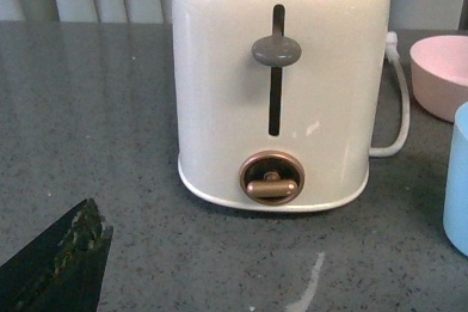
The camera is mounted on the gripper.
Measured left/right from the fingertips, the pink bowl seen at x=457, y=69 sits 207 millimetres to the right.
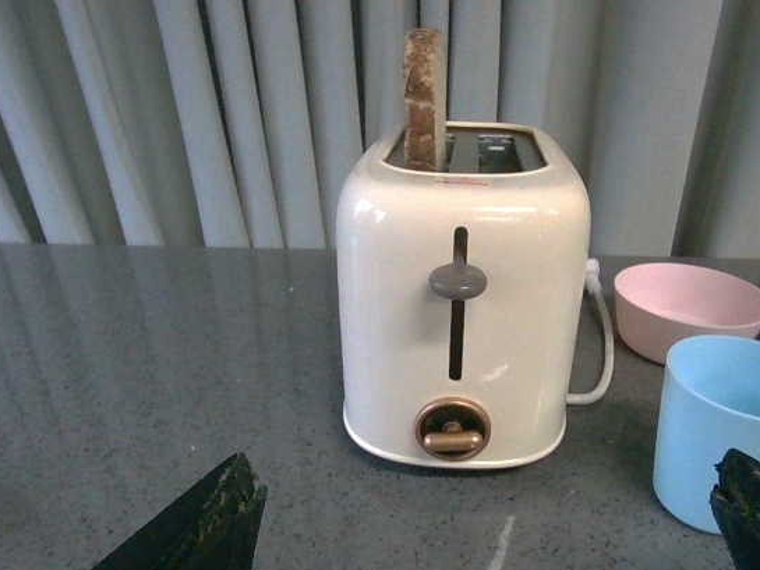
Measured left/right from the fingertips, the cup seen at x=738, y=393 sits 161 millimetres to the right.
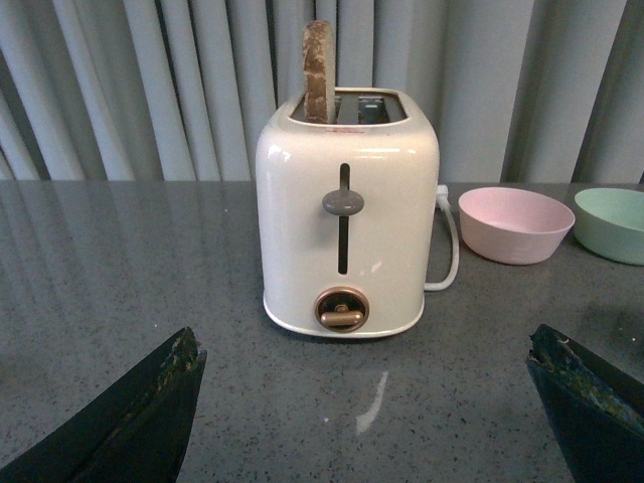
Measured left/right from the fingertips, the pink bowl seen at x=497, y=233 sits 166 millimetres to the right.
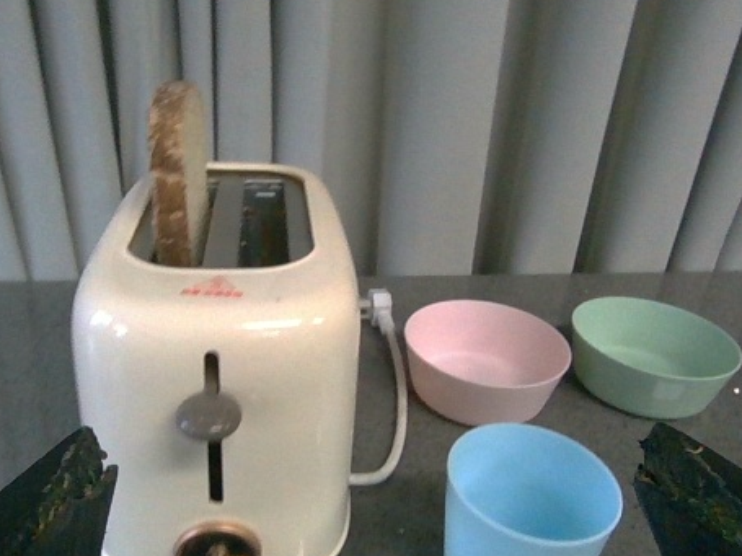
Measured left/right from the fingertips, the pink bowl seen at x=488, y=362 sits 139 millimetres to the right.
